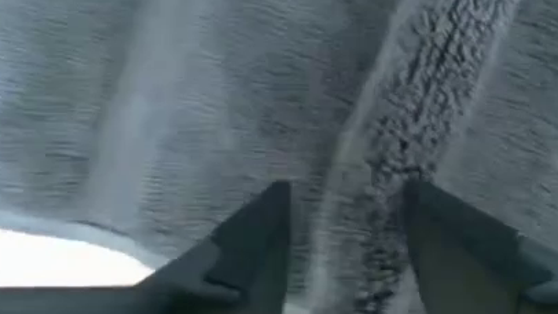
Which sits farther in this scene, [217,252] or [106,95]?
[106,95]

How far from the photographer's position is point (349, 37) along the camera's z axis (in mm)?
132

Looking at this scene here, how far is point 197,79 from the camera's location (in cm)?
13.4

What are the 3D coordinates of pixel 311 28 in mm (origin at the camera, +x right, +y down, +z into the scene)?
(10, -39, 131)

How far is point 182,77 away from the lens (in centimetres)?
13.6

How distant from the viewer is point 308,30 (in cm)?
13.1

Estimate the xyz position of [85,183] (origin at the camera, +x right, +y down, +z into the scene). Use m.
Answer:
(-0.060, 0.008, 0.145)

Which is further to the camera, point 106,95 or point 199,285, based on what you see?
point 106,95

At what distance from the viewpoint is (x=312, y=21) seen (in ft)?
0.430

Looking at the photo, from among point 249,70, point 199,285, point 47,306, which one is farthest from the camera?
point 249,70

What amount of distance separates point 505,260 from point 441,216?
18 millimetres

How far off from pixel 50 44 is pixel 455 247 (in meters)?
0.130

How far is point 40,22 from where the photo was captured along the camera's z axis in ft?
0.459

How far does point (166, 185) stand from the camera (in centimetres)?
13.7

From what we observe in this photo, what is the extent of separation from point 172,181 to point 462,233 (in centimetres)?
8.8

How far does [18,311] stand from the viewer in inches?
1.45

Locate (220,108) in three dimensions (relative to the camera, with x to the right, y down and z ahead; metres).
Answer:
(-0.017, -0.015, 0.135)

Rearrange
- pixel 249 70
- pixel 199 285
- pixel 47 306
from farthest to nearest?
1. pixel 249 70
2. pixel 199 285
3. pixel 47 306

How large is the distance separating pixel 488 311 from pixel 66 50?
0.135m

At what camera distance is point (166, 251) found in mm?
136

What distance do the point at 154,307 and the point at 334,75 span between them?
0.106 meters

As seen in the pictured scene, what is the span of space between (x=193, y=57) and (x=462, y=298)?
99 mm

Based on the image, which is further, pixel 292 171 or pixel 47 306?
pixel 292 171
